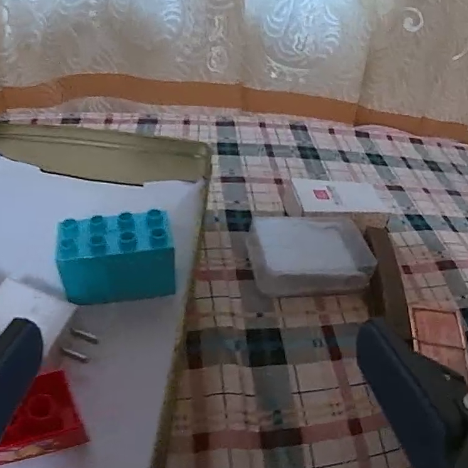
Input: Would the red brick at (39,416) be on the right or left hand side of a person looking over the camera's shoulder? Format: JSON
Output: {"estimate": "left"}
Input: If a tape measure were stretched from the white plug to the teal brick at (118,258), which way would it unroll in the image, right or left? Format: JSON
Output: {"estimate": "right"}
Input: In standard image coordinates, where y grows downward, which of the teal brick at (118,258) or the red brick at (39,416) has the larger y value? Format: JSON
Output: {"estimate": "the red brick"}
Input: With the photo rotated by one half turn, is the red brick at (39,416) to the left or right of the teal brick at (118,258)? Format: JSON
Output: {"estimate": "right"}
